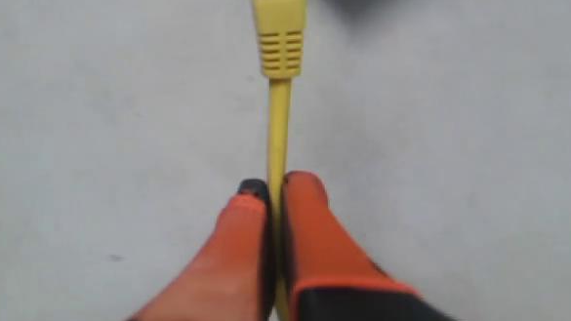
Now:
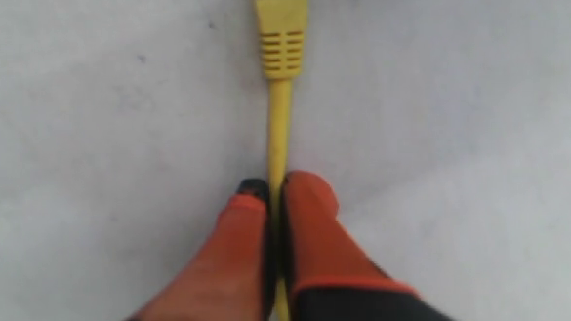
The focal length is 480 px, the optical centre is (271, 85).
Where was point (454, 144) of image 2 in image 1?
[484, 137]
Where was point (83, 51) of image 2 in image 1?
[215, 84]
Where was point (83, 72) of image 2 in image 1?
[216, 97]
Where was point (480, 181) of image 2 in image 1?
[512, 166]
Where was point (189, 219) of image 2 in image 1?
hidden
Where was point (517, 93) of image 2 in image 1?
[533, 94]
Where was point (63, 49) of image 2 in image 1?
[204, 84]
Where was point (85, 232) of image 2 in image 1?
[221, 203]
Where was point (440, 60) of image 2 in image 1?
[463, 73]
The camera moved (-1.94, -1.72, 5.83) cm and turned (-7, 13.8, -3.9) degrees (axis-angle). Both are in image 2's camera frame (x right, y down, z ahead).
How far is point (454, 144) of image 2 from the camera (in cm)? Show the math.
Match in image 1: (484, 137)
Lens distortion: small
Without the rotation = (484, 137) rotated by (7, -13.8, 3.9) degrees = (354, 86)
Shift in x = 354 - 454 = -100 px
Pixels from centre = 354 - 271 = 83 px
Depth = (focal length × move right - pixels from centre × move ahead) / shift = (480 × (-1.94) - 83 × 5.83) / (-100) = (-931.2 - 483.89) / (-100) = -1415.09 / (-100) = 14.2 cm
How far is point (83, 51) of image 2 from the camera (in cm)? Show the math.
Match in image 1: (215, 84)
Lens distortion: small
Without the rotation = (215, 84) rotated by (7, -13.8, 3.9) degrees = (93, 15)
Shift in y = 15 - 51 = -36 px
Pixels from centre = 15 - 85 = -70 px
Depth = (focal length × move down - pixels from centre × move ahead) / shift = (480 × (-1.72) - (-70) × 5.83) / (-36) = (-825.6 - (-408.1)) / (-36) = -417.5 / (-36) = 11.6 cm
